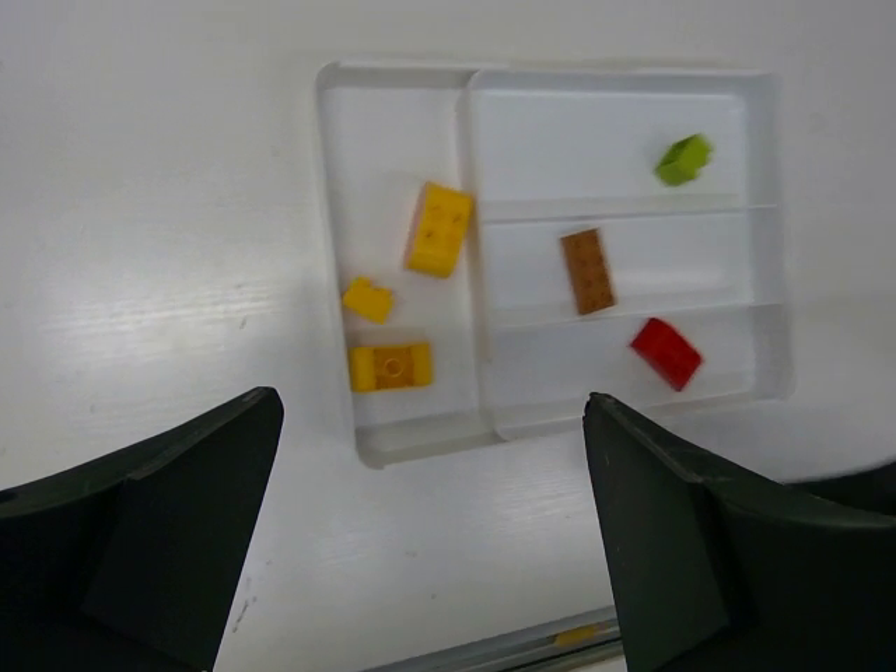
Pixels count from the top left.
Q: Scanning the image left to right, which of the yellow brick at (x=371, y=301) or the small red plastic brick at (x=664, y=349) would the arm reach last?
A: the small red plastic brick
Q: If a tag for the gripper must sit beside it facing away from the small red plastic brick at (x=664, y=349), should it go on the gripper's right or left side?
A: left
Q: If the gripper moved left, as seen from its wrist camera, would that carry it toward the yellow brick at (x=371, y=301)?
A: yes
